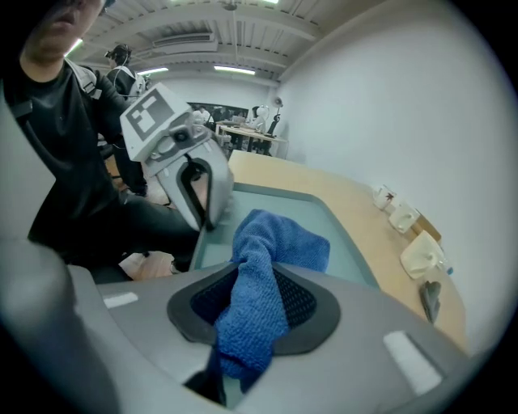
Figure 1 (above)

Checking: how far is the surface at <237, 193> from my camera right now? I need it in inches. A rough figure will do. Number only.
10
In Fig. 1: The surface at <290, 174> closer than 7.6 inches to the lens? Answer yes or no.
No
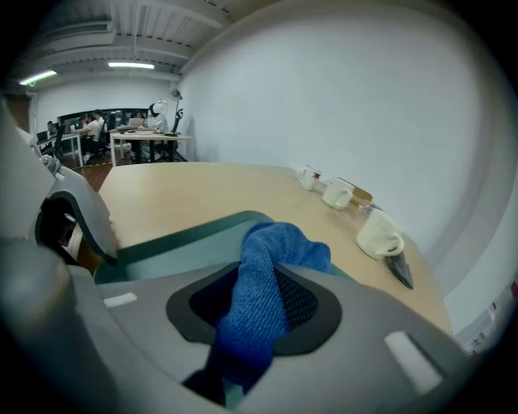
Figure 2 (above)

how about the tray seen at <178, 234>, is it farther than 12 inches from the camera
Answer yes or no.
No
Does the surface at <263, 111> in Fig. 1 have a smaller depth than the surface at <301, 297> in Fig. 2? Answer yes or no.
No
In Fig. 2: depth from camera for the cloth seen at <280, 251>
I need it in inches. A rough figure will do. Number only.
4
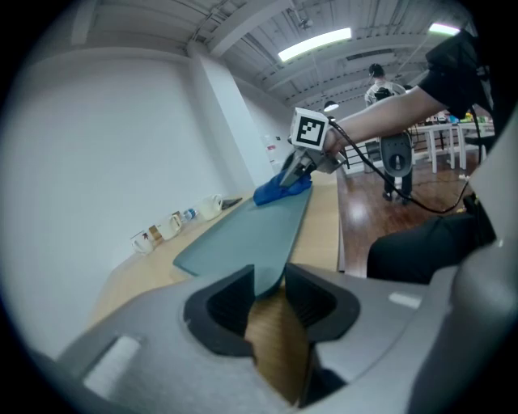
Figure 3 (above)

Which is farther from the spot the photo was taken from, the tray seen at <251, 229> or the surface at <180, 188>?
surface at <180, 188>
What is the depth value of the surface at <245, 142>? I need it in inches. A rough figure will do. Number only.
47
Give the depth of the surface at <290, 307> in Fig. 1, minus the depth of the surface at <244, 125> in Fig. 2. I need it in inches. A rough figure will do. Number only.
-45
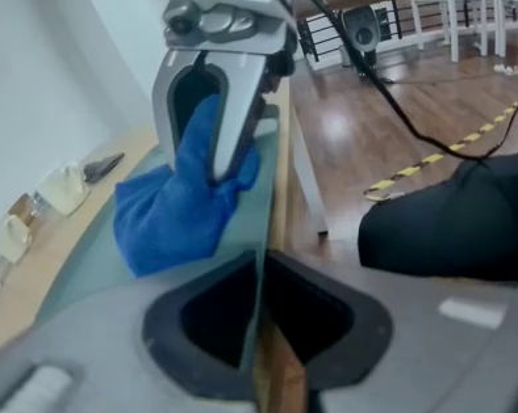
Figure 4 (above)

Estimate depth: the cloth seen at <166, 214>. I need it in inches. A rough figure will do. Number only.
5
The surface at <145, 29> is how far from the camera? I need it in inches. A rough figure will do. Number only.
29
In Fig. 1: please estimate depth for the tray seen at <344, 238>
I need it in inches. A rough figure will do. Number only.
8
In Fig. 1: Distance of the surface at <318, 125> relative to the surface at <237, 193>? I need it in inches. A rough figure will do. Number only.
75
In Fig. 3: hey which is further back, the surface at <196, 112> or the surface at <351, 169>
surface at <351, 169>
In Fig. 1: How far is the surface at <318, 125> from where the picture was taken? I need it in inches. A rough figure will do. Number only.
58
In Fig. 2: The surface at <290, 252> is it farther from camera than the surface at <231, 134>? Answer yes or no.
No
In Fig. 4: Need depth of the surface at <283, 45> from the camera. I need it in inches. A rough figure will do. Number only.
4
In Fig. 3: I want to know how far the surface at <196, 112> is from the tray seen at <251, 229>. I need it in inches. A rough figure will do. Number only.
58
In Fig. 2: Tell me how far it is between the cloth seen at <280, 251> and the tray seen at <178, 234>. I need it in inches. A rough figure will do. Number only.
5
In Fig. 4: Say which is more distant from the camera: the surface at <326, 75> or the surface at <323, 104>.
surface at <326, 75>
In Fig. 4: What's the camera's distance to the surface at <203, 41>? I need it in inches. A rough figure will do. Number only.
4
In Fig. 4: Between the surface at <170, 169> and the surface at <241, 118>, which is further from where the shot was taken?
surface at <170, 169>
